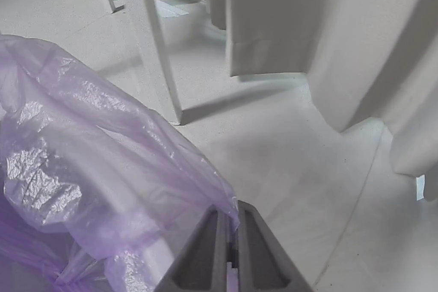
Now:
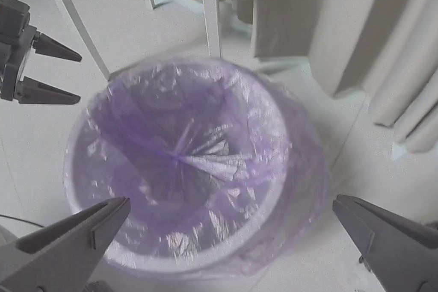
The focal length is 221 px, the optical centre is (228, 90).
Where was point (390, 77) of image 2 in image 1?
[430, 110]
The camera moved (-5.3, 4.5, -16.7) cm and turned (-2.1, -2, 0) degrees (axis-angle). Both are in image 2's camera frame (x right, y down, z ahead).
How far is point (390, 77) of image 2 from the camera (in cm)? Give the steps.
In image 1: (430, 110)
Lens distortion: too large to triangulate
Depth ≈ 39.0 cm
